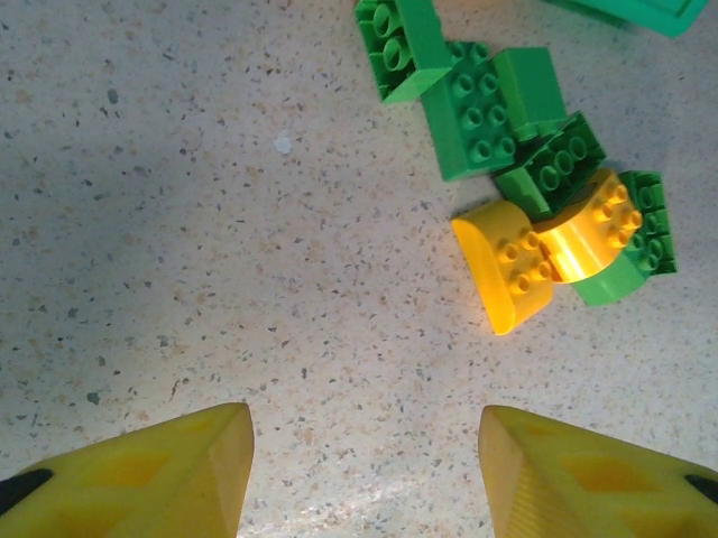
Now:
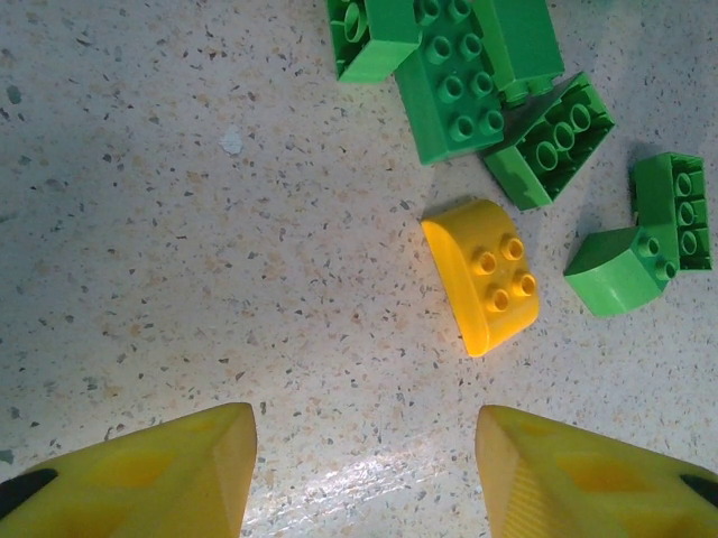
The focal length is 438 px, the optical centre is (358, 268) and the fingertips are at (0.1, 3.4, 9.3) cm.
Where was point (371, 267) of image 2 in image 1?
[396, 257]
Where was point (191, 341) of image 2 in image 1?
[245, 310]
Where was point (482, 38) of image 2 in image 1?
[498, 79]
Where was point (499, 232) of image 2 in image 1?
[518, 226]
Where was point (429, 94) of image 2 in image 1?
[452, 120]
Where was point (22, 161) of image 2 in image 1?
[116, 151]
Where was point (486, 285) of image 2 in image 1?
[510, 271]
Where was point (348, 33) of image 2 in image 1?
[388, 62]
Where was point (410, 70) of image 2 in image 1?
[434, 96]
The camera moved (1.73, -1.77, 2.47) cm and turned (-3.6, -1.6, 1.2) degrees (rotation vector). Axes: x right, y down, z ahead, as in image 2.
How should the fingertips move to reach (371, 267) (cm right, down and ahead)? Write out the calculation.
Match in image 1: (396, 257)
Lens distortion: small
Corrected for the turn = (396, 257) rotated by (3.6, 1.6, -1.2) degrees = (408, 228)
Parallax in y = 228 − 267 = -39 px
Pixels from centre = 228 − 268 = -40 px
Depth = (focal length × move down − pixels from centre × move ahead) / parallax = (438 × (-1.77) − (-40) × 2.47) / (-39) = (-775.26 − (-98.8)) / (-39) = -676.46 / (-39) = 17.3 cm
Right of the camera = (x − centre x) × depth / focal length = (371 − 358) × 17.3 / 438 = 0.5 cm
Down from the camera = (y − centre y) × depth / focal length = (267 − 268) × 17.3 / 438 = 0.0 cm
Offset = (right, down, depth) − fingertips = (0.5, 0.0, 17.3) − (0.1, 3.4, 9.3) = (0.4, -3.4, 8.0) cm
Between the fingers? no
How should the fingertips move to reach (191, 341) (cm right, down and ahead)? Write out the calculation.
Match in image 1: (245, 310)
Lens distortion: small
Corrected for the turn = (245, 310) rotated by (3.6, 1.6, -1.2) degrees = (259, 284)
Parallax in x = 259 − 191 = 68 px
Pixels from centre = 259 − 358 = -99 px
Depth = (focal length × move right − pixels from centre × move ahead) / parallax = (438 × 1.73 − (-99) × 2.47) / 68 = (757.74 − (-244.53)) / 68 = 1002.27 / 68 = 14.7 cm
Right of the camera = (x − centre x) × depth / focal length = (191 − 358) × 14.7 / 438 = -5.6 cm
Down from the camera = (y − centre y) × depth / focal length = (341 − 268) × 14.7 / 438 = 2.4 cm
Offset = (right, down, depth) − fingertips = (-5.6, 2.4, 14.7) − (0.1, 3.4, 9.3) = (-5.7, -1.0, 5.4) cm
Between the fingers? no
